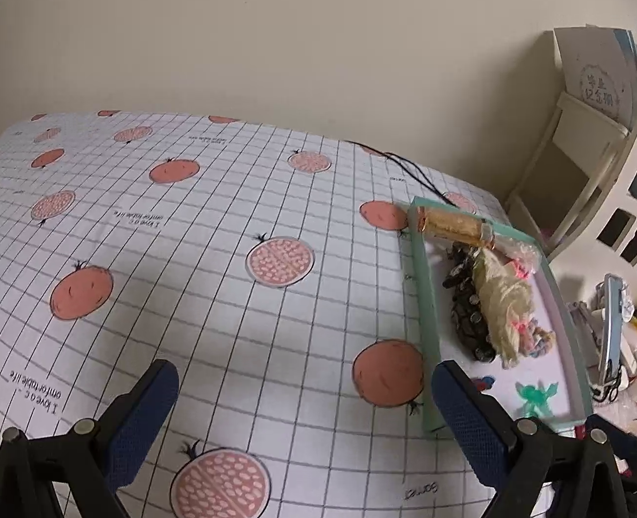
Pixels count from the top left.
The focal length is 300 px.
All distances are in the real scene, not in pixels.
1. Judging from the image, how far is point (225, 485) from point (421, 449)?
Best guess: 5.9 inches.
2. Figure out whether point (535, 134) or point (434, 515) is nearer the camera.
That would be point (434, 515).
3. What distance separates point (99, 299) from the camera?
Somewhere near 8.6 inches.
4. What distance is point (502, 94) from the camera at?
Looks like 18.1 inches.
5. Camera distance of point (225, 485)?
5.9 inches or so.
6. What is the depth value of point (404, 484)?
6.7 inches from the camera.
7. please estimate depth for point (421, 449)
Looks like 7.5 inches.
